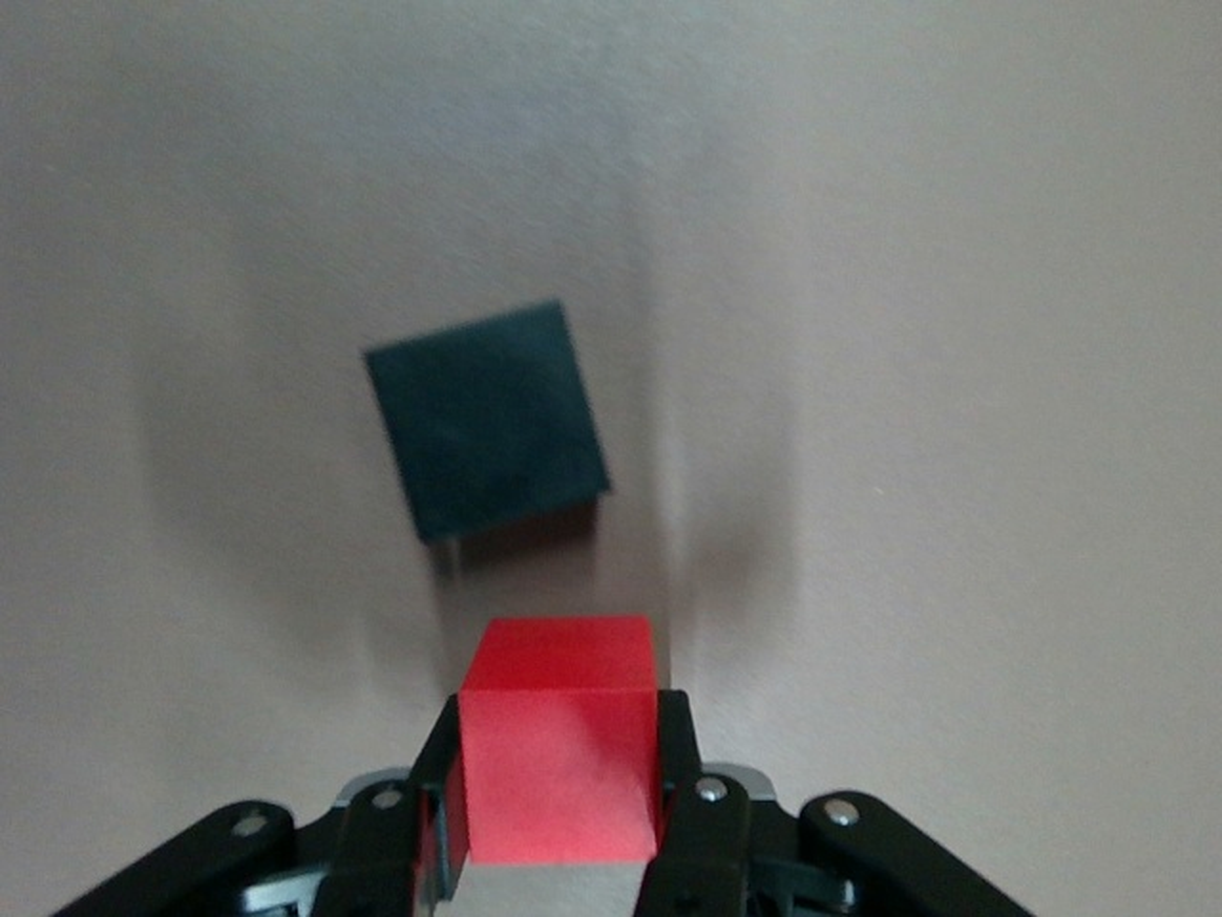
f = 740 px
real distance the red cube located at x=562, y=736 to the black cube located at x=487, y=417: 5.8 cm.
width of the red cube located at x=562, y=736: 3.5 cm.
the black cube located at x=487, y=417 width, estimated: 3.1 cm.
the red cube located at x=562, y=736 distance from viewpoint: 13.0 cm.
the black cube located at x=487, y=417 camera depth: 11.4 cm.
